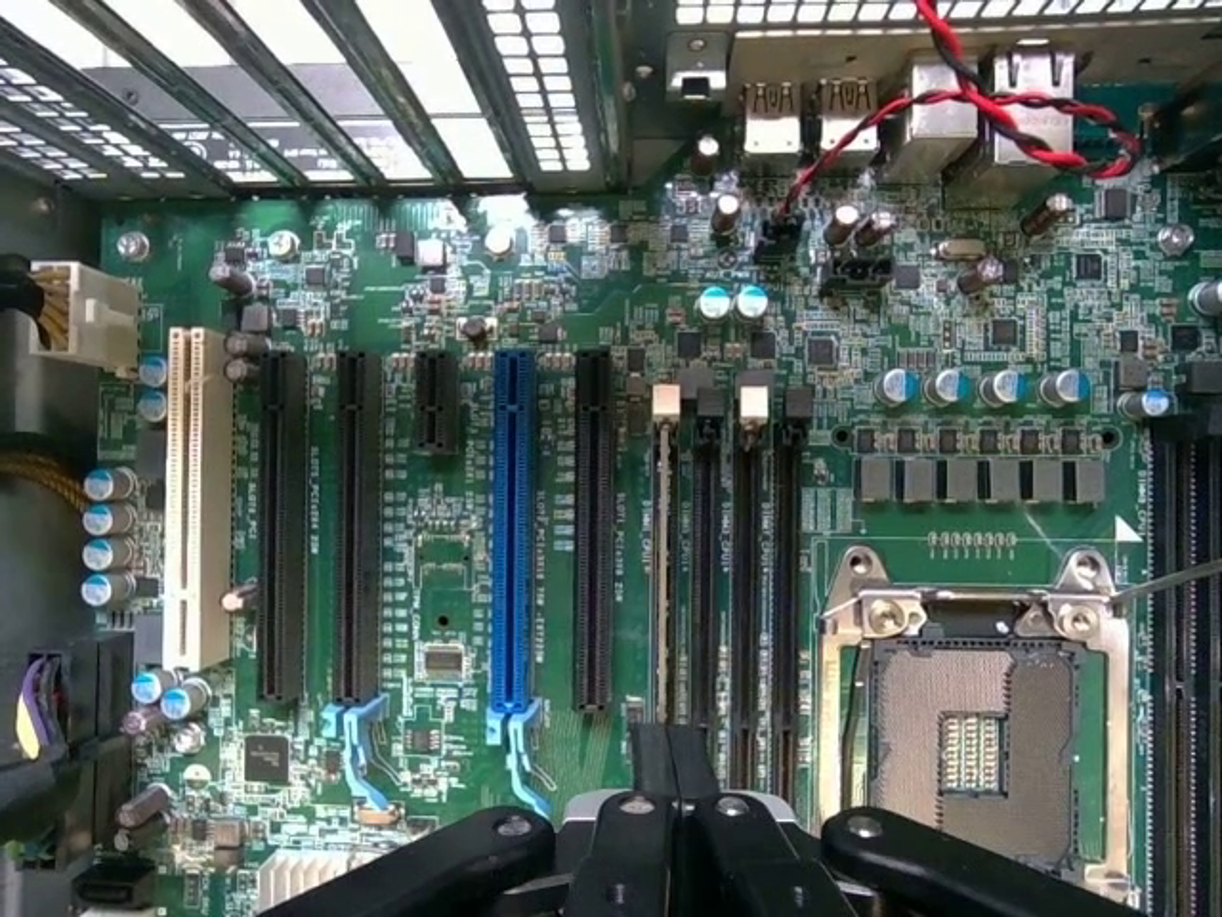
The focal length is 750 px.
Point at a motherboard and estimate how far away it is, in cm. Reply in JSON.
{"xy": [482, 486], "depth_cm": 19.7}
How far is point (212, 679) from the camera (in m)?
0.201
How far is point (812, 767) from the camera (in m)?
0.190
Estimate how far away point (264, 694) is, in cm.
19.1
